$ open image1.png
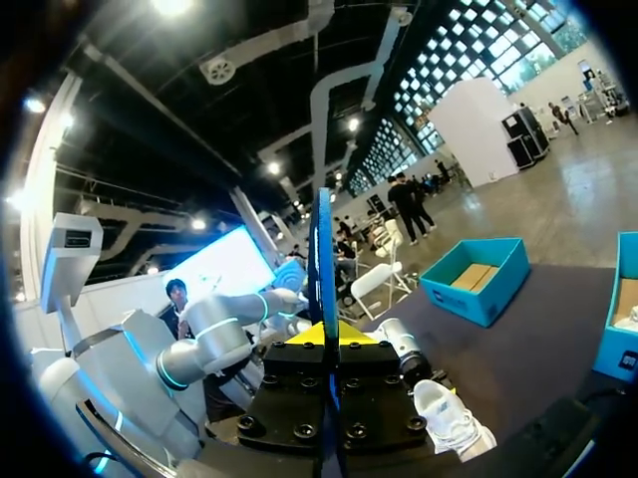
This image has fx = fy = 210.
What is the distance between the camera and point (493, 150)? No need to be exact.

Roughly 3.7 m

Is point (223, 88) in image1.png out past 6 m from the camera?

No

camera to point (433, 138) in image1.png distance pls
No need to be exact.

Roughly 5.6 m

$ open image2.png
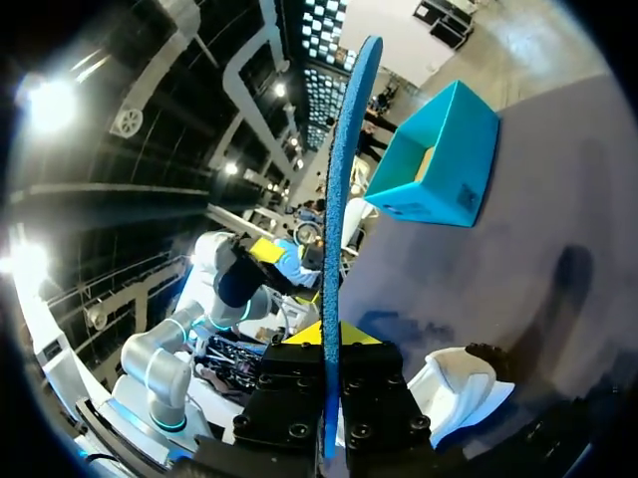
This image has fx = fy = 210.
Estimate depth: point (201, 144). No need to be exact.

Roughly 4.5 m

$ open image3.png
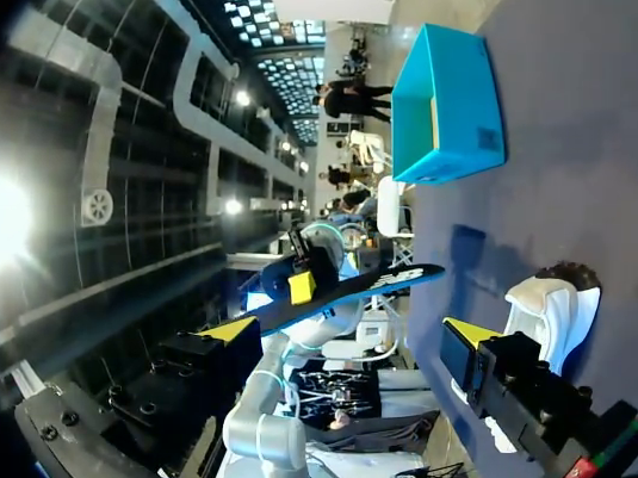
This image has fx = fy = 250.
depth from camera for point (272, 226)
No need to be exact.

Roughly 7.6 m

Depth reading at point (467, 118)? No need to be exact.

Roughly 0.3 m

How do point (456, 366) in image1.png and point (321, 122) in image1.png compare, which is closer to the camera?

Point (456, 366) in image1.png

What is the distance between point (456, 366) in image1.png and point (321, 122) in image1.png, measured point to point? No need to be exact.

Roughly 6.5 m

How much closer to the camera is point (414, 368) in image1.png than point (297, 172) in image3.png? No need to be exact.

7.4 m

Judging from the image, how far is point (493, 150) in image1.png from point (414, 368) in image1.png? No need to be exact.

Roughly 5.7 m

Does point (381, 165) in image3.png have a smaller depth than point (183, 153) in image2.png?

Yes

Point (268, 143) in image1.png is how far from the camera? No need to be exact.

Roughly 5.2 m

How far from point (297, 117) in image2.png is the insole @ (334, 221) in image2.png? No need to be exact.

Roughly 8.5 m

